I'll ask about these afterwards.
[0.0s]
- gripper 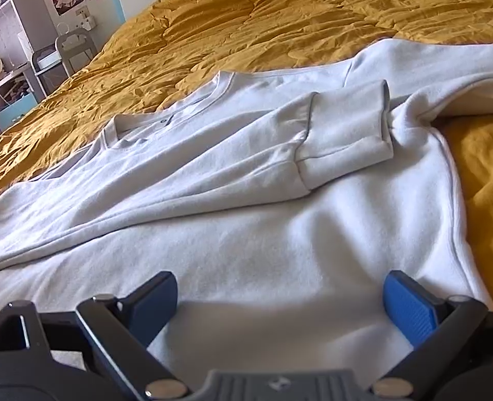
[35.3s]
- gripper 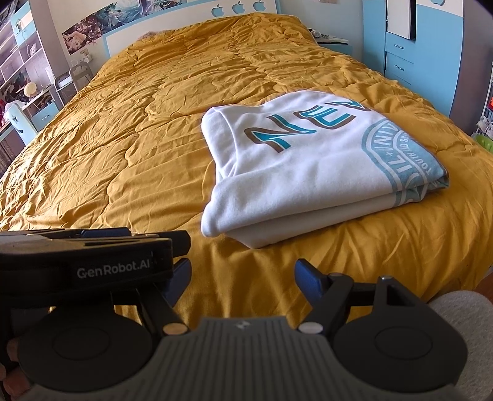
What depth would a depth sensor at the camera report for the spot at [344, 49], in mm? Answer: About 1333 mm
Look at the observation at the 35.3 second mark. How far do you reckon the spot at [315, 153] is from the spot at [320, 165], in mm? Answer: About 36 mm
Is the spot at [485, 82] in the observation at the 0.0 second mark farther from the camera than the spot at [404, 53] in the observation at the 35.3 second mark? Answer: No
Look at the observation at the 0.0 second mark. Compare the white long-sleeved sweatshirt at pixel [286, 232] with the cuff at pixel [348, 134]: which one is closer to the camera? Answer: The white long-sleeved sweatshirt
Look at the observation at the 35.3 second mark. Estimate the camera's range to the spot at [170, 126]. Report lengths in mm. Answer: About 441 mm
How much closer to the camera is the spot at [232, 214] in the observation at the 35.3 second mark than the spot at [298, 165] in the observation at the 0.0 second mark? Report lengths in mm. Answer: 30 mm
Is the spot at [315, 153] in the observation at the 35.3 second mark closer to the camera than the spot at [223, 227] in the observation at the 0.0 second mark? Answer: No
